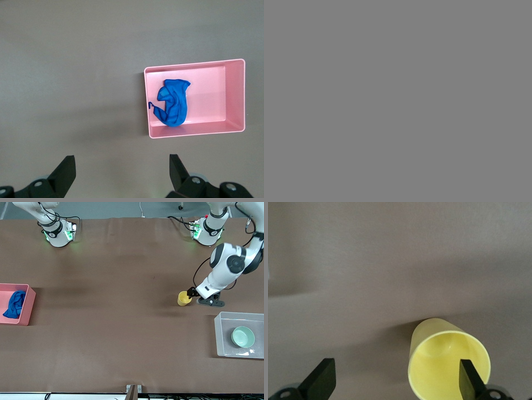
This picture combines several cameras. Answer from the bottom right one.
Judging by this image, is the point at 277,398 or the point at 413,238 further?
the point at 413,238

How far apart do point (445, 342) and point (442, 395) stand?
75mm

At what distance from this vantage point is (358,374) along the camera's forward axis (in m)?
0.28

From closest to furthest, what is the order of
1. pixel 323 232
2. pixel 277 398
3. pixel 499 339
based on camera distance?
1. pixel 277 398
2. pixel 323 232
3. pixel 499 339

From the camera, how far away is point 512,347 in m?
0.28

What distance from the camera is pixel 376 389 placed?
0.29 meters

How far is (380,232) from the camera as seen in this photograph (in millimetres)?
252

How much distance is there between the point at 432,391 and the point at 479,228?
195 mm

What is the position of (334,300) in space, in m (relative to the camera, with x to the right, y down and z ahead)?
(-0.079, -0.001, 0.265)

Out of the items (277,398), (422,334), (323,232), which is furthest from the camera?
(323,232)

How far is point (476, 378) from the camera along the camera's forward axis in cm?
12.2

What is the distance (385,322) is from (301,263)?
4.79 inches

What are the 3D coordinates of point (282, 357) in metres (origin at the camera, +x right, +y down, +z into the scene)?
(-0.147, 0.070, 0.276)

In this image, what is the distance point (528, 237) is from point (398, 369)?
9.32 inches

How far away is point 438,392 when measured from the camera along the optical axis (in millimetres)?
217

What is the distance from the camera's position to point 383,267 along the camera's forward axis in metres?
0.26

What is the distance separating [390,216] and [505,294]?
0.576 ft

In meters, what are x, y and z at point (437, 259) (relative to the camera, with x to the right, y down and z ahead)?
(0.047, -0.051, 0.260)

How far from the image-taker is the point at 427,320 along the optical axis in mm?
266

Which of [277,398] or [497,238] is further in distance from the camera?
[497,238]

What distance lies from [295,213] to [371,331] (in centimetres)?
16.5

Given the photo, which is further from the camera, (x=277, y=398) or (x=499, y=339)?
(x=499, y=339)

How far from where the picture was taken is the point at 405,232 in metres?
0.25
